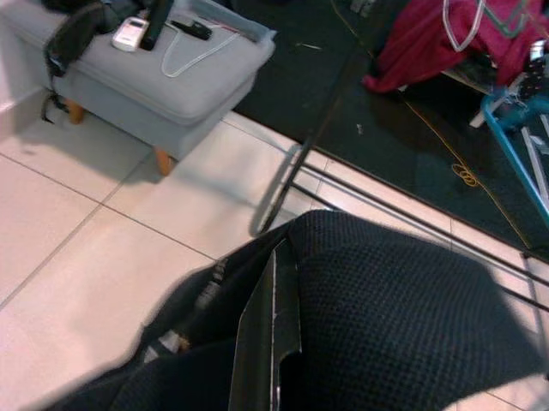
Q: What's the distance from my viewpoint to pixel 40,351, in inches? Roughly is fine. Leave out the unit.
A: 28
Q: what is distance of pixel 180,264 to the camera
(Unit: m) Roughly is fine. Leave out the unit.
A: 0.89
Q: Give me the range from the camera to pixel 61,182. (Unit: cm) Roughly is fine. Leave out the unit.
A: 92
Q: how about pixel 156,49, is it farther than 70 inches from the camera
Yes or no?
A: no
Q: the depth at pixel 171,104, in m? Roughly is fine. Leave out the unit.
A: 0.79
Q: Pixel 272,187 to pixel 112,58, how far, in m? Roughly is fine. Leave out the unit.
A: 0.58
